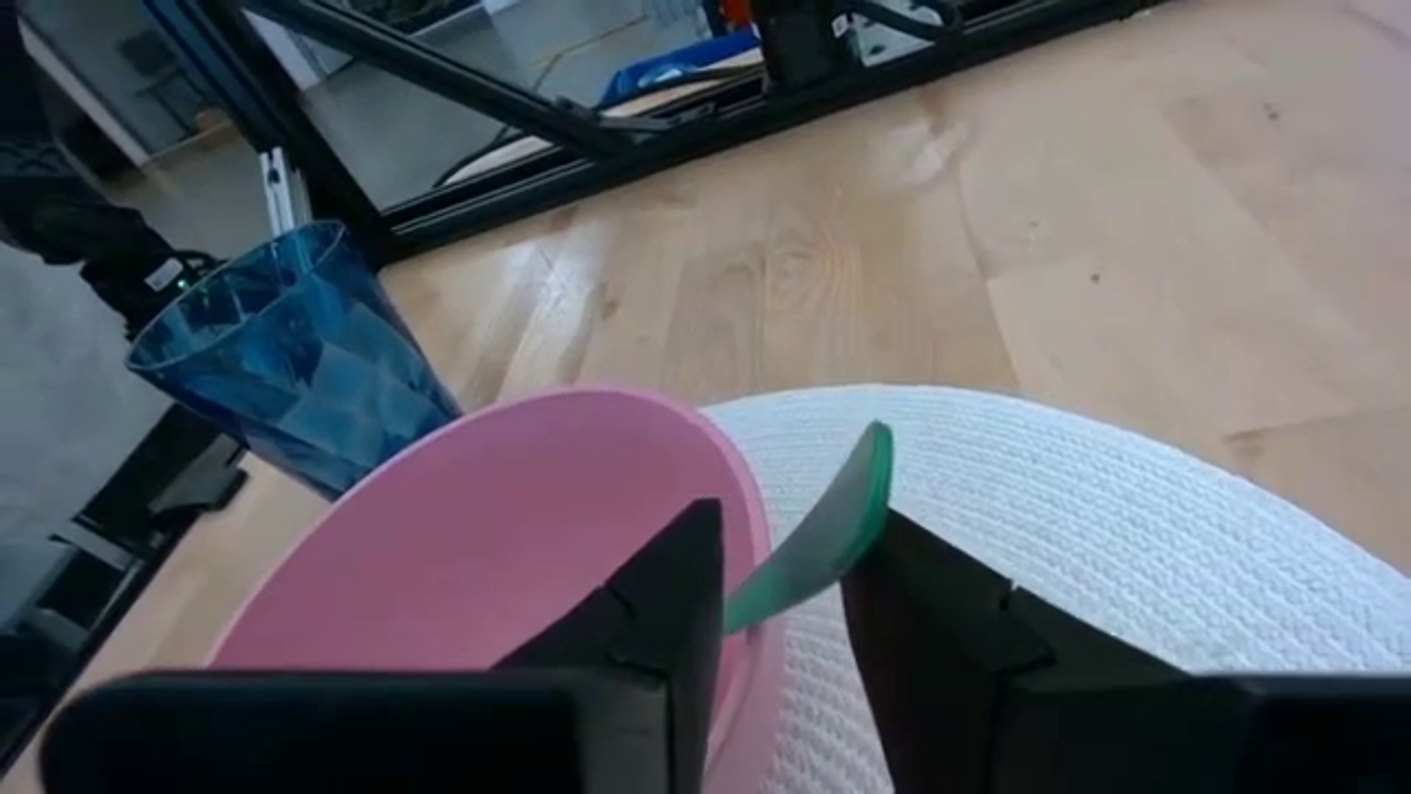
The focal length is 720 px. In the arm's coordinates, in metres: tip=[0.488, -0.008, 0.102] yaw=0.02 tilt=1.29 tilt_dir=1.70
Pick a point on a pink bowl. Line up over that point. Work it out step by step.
Pink bowl: pixel (475, 556)
Going straight down, the gripper lands at: (787, 545)
Gap right in the picture ≈ -0.111 m
Gap up in the picture ≈ 0.070 m
Picture right, in the arm's axes = (cos(yaw), sin(yaw)) = (cos(0.02), sin(0.02)) = (1.000, 0.020)
Picture up, in the arm's axes = (-sin(yaw), cos(yaw)) = (-0.020, 1.000)
Move = gap right · picture right + gap up · picture up = -0.111 · (1.000, 0.020) + 0.070 · (-0.020, 1.000) = (-0.112, 0.068) m
Goal = tip + move = (0.488, -0.008) + (-0.112, 0.068) = (0.376, 0.060) m
Distance to move = √((-0.112)² + 0.068²) = 0.131 m
Already lined up (within 0.02 m)? 0.131 ≥ 0.02, so no
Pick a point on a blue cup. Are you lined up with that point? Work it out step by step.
Blue cup: pixel (298, 365)
Going straight down, the gripper lands at: (787, 545)
Gap right in the picture ≈ -0.173 m
Gap up in the picture ≈ 0.137 m
Picture right, in the arm's axes = (cos(yaw), sin(yaw)) = (cos(0.02), sin(0.02)) = (1.000, 0.020)
Picture up, in the arm's axes = (-sin(yaw), cos(yaw)) = (-0.020, 1.000)
Move = gap right · picture right + gap up · picture up = -0.173 · (1.000, 0.020) + 0.137 · (-0.020, 1.000) = (-0.176, 0.134) m
Goal = tip + move = (0.488, -0.008) + (-0.176, 0.134) = (0.312, 0.126) m
Distance to move = √((-0.176)² + 0.134²) = 0.221 m
Lined up (within 0.02 m)? 0.221 ≥ 0.02, so no
